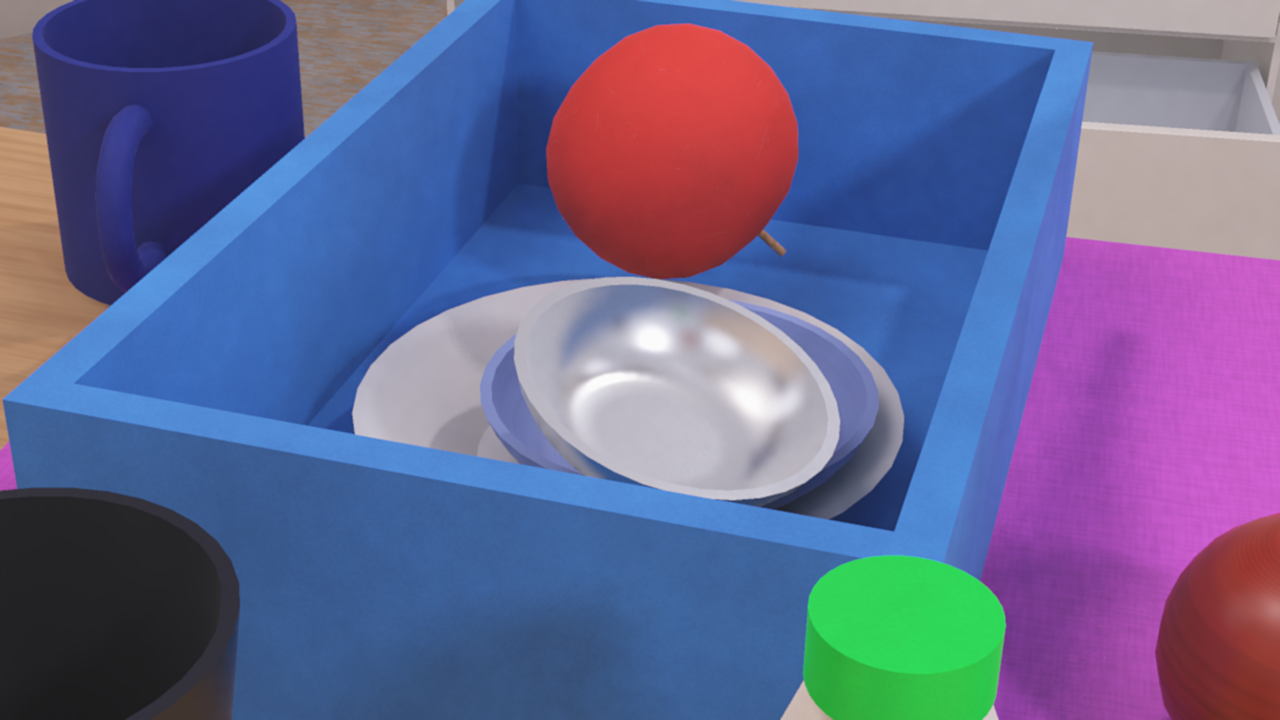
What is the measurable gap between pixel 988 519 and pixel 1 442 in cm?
27.0

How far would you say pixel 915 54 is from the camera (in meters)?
0.626

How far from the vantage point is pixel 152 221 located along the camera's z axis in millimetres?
593

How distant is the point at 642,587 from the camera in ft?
1.277

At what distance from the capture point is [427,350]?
21.62 inches

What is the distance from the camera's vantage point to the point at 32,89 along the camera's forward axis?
3254mm

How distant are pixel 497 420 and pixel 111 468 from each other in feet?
0.361

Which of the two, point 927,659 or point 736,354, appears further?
point 736,354

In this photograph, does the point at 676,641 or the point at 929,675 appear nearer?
the point at 929,675

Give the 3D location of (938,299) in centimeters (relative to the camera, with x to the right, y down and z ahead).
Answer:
(9.4, -1.9, 61.9)

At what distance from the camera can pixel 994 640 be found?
0.294 metres

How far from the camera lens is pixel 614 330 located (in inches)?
19.23

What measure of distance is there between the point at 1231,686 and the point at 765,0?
132.3 centimetres

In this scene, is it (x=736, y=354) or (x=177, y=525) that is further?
(x=736, y=354)

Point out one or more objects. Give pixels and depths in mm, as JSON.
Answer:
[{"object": "mug", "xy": [159, 123], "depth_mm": 578}]

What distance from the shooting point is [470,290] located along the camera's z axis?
61.9 centimetres

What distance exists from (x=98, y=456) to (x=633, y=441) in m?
0.125

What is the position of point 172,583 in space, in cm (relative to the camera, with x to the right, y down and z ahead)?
(-8.6, 4.1, 36.1)
